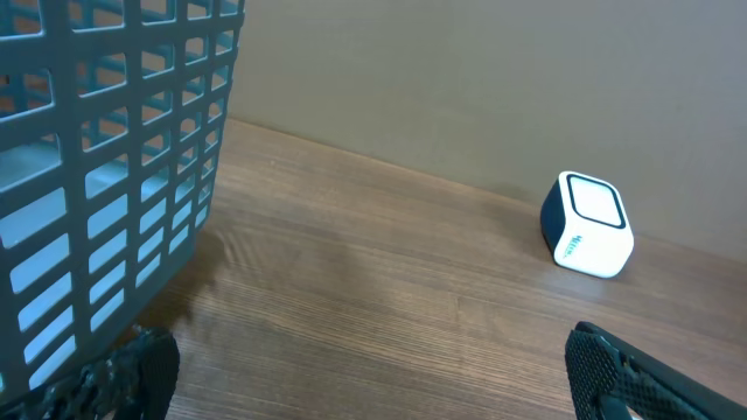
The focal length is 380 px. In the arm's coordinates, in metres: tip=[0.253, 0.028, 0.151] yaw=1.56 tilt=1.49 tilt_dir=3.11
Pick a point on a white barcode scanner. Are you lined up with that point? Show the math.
White barcode scanner: at (587, 232)
Going straight down, the gripper lands: below the image
Offset right in the image ≈ 0.294 m
Offset up in the image ≈ 0.312 m
Image right, in the arm's axes = (cos(yaw), sin(yaw)) = (cos(1.56), sin(1.56)) = (0.011, 1.000)
Image up, in the arm's axes = (-sin(yaw), cos(yaw)) = (-1.000, 0.011)
Move = offset right × image right + offset up × image up = 0.294 × (0.011, 1.000) + 0.312 × (-1.000, 0.011) = (-0.309, 0.297) m
New position = tip + move = (0.253, 0.028) + (-0.309, 0.297) = (-0.056, 0.325) m
Distance to move = √((-0.309)² + 0.297²) = 0.429 m
Lined up (within 0.02 m)? 0.429 ≥ 0.02, so no
